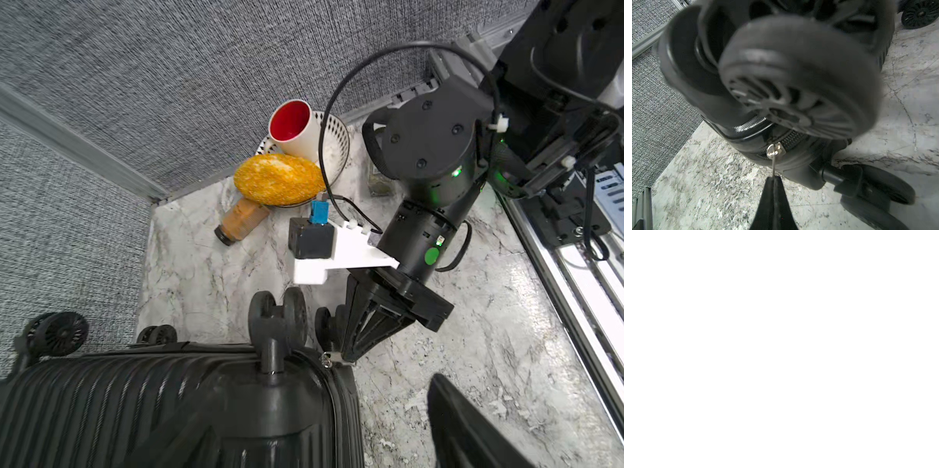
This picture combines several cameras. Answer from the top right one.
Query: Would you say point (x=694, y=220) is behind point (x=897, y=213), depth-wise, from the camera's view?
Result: Yes
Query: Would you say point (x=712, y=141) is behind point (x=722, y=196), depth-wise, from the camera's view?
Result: Yes
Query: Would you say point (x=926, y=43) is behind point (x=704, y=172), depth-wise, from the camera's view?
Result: No
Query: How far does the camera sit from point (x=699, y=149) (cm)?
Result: About 49.3 centimetres
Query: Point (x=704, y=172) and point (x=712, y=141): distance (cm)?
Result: About 12.3 centimetres
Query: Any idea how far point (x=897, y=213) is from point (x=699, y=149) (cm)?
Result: About 58.0 centimetres
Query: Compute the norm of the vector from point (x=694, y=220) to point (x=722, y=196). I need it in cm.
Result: About 8.8 centimetres
